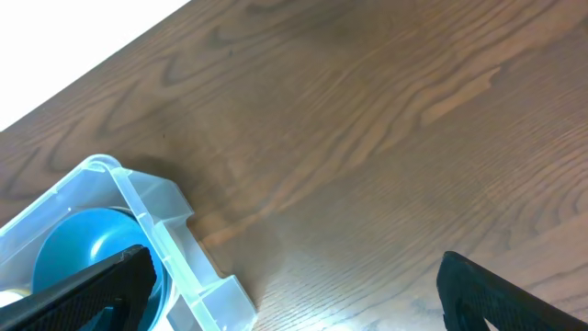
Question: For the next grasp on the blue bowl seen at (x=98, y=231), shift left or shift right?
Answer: left

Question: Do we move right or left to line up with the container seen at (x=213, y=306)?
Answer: left

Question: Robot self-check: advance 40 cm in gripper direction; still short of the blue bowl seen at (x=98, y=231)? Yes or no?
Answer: no

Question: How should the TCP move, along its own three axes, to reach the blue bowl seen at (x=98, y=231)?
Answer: left by 0.257 m, down by 0.172 m and forward by 0.246 m

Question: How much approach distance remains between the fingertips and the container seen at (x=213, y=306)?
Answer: 0.154 m

